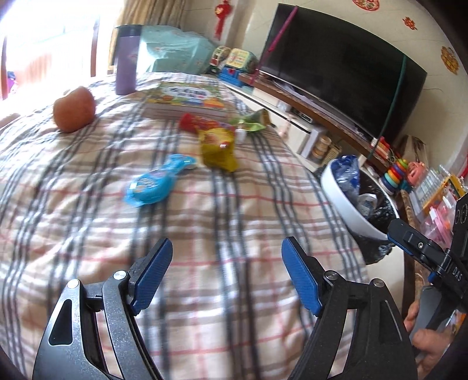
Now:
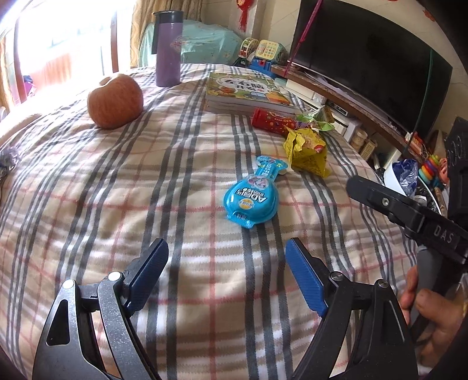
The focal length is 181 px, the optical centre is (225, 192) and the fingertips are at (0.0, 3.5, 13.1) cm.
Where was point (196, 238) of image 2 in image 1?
[105, 215]
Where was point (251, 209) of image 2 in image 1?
[140, 193]
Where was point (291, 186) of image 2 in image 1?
[195, 179]
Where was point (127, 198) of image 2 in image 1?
[66, 185]
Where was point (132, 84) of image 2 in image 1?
[87, 95]
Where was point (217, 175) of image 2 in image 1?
[134, 169]
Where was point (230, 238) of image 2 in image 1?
[128, 216]
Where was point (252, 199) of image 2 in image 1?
[145, 186]
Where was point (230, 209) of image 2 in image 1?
[128, 193]
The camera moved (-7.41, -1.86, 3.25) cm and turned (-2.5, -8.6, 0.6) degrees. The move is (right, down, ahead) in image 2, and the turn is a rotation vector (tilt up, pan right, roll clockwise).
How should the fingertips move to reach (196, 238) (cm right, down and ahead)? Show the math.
Match in image 1: (105, 215)
Lens distortion: too large to triangulate
Depth ≈ 13.6 cm
Right of the camera = (x − centre x) × depth / focal length = (196 − 225) × 13.6 / 181 = -2.2 cm
Down from the camera = (y − centre y) × depth / focal length = (238 − 192) × 13.6 / 181 = 3.5 cm
Offset = (right, down, depth) − fingertips = (-2.2, 3.5, 13.6) − (0.0, 3.5, 13.1) = (-2.2, 0.0, 0.5) cm
If I closed now, would that point be between the fingertips? maybe
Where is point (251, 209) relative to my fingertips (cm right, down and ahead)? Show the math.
Match in image 1: (140, 193)
Lens distortion: too large to triangulate
Depth ≈ 13.6 cm
Right of the camera = (x − centre x) × depth / focal length = (251 − 225) × 13.6 / 181 = 2.0 cm
Down from the camera = (y − centre y) × depth / focal length = (209 − 192) × 13.6 / 181 = 1.3 cm
Offset = (right, down, depth) − fingertips = (2.0, 1.3, 13.6) − (0.0, 3.5, 13.1) = (2.0, -2.2, 0.5) cm
If I closed now, would that point be between the fingertips? no
